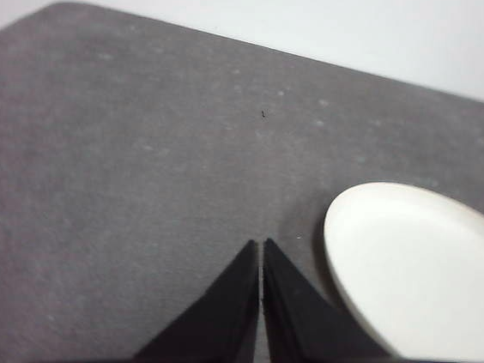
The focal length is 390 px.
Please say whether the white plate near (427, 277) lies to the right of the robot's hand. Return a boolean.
true
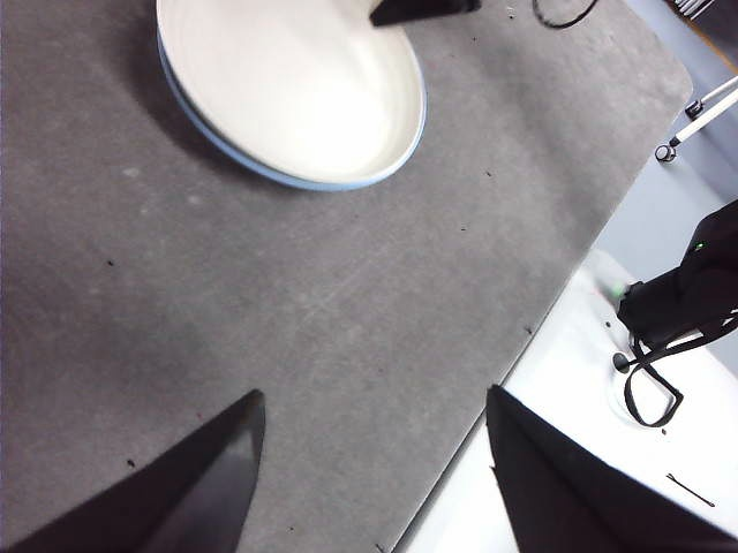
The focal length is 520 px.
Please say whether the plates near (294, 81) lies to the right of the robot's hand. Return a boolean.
false
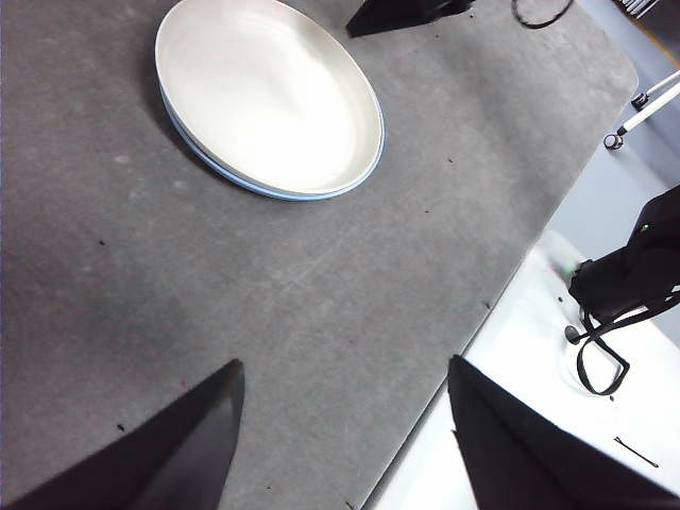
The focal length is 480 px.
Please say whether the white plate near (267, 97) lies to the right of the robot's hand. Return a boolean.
false
